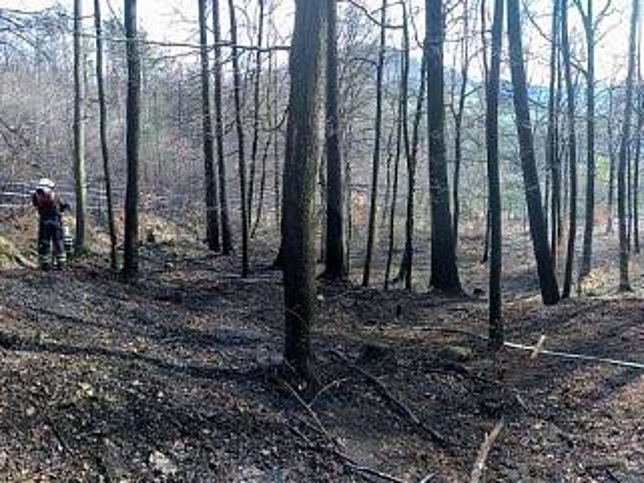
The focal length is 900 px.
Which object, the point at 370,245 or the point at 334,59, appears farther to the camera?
the point at 370,245

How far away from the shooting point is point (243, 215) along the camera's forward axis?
1742 centimetres

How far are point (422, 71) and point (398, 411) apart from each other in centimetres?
1414

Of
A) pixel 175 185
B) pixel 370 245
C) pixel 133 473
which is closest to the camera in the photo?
pixel 133 473

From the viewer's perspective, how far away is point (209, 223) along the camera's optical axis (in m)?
26.1

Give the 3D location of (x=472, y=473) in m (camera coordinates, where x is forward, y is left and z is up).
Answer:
(7.29, -1.15, -1.82)

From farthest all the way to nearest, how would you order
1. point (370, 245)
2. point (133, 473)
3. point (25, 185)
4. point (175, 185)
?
point (175, 185) > point (25, 185) > point (370, 245) > point (133, 473)

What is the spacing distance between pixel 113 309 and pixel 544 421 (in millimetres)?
5065

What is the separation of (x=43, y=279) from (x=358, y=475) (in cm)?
628

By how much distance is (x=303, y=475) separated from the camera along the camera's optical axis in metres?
6.58

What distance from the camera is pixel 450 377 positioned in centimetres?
1010

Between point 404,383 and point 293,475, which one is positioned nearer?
point 293,475

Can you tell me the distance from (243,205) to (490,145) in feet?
23.2

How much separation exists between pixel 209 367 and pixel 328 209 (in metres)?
10.2

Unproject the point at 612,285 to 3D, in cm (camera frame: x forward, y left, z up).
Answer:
(2595, -776, -120)

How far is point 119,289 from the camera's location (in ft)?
42.3

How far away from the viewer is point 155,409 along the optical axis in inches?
269

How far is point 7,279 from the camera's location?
10732 mm

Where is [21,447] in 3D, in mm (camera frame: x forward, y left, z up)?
(5837, 2016, -1392)

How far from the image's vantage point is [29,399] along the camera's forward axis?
6.48 meters

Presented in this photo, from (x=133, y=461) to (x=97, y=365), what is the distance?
167 cm

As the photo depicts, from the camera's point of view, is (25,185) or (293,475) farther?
(25,185)

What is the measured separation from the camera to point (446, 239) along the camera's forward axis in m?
18.2
